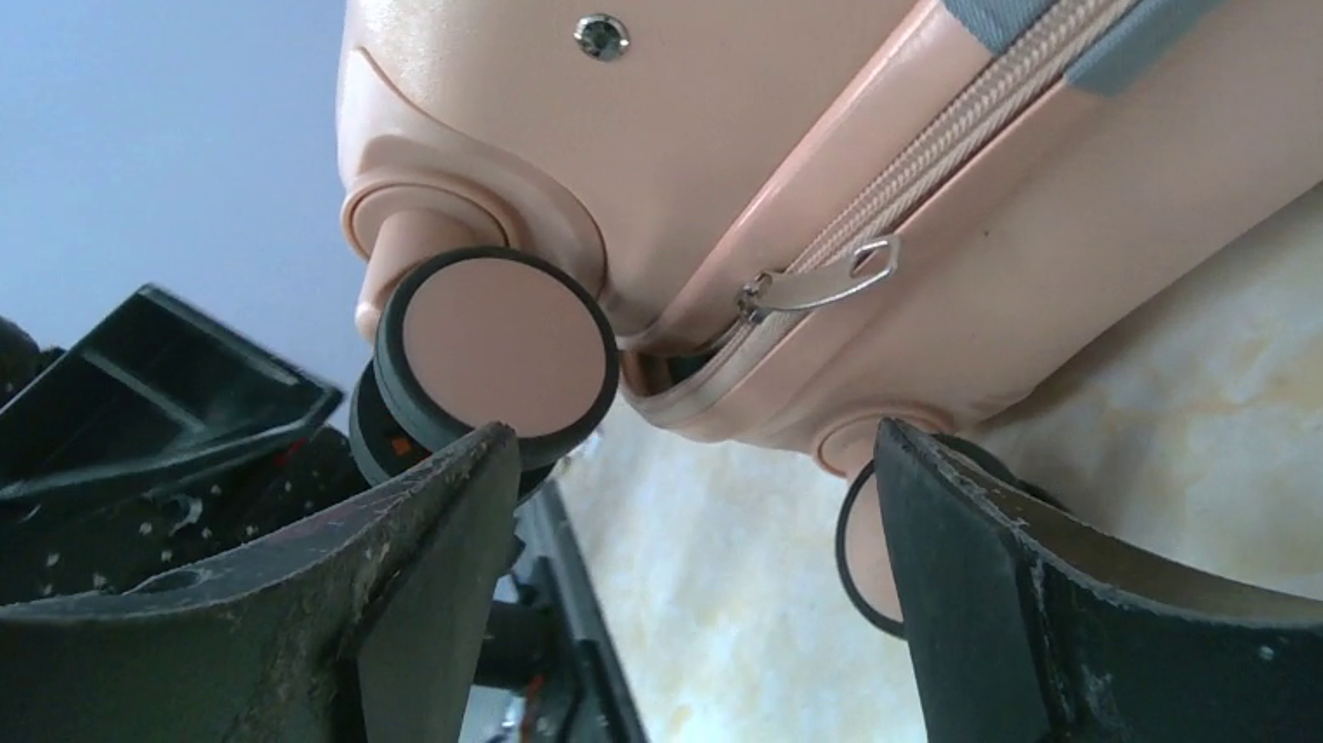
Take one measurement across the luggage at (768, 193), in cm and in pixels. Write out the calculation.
Actual span: about 21.3 cm
Endpoints: (348, 193), (1299, 193)
Span in the image = 1299 - 348 = 951 px
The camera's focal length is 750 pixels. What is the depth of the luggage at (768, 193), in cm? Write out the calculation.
Distance = focal length * actual span / span in the image = 750 * 21.3 / 951 = 16.8 cm
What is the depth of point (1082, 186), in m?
0.151
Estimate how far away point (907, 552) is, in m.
0.126
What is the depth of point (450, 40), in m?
0.146
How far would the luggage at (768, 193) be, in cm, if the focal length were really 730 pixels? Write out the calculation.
Distance = focal length * actual span / span in the image = 730 * 21.3 / 951 = 16.4 cm
